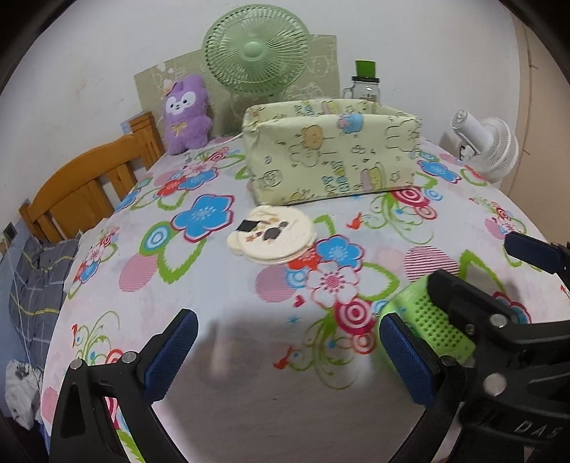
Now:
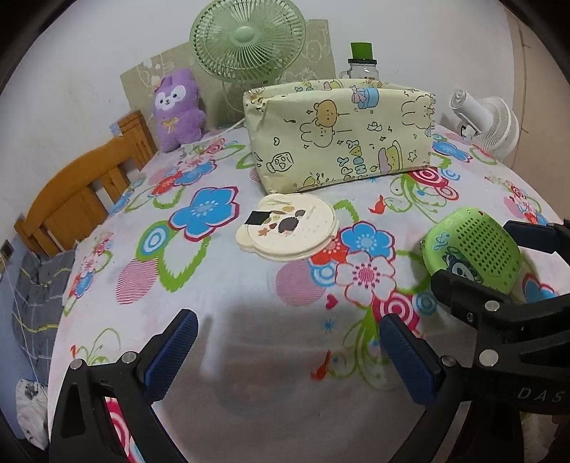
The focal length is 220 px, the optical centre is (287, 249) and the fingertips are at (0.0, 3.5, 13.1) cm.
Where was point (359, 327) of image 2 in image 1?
[319, 326]
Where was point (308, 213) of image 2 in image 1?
[290, 225]
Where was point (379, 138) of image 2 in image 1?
[362, 160]
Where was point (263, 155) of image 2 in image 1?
[256, 171]
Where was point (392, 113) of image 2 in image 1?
[376, 137]
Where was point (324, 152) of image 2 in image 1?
[310, 171]
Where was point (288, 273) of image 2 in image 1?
[267, 275]
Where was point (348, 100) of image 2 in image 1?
[334, 126]
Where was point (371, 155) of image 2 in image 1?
[354, 175]
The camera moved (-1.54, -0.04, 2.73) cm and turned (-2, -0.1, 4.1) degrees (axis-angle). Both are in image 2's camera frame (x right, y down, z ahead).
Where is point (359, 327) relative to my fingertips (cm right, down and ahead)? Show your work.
Match in image 1: (319, 326)
Lens distortion: too large to triangulate
Estimated depth ≈ 11.5 cm
Right of the camera ≈ 4.1 cm
Down from the camera ≈ 4.5 cm
Offset = (right, down, depth) − fingertips = (4.1, 4.5, 11.5) − (0.0, 3.5, 13.1) = (4.1, 1.0, -1.6) cm
Would the fingertips close on that exact spot? maybe
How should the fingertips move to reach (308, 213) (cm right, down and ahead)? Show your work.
Match in image 1: (290, 225)
Lens distortion: small
Without the rotation = (290, 225) rotated by (2, 0.1, -4.1) degrees = (288, 217)
Disparity in x = 288 − 308 = -20 px
Pixels from centre = 288 − 287 = 1 px
Depth = (focal length × move right − pixels from centre × move ahead) ÷ disparity = (220 × (-1.54) − 1 × 2.73) ÷ (-20) = (-338.8 − 2.73) ÷ (-20) = -341.53 ÷ (-20) = 17.1 cm
Right of the camera = (x − centre x) × depth ÷ focal length = (308 − 287) × 17.1 ÷ 220 = 1.6 cm
Down from the camera = (y − centre y) × depth ÷ focal length = (213 − 249) × 17.1 ÷ 220 = -2.8 cm
Offset = (right, down, depth) − fingertips = (1.6, -2.8, 17.1) − (0.0, 3.5, 13.1) = (1.6, -6.3, 4.0) cm
Would the fingertips close on that exact spot? no
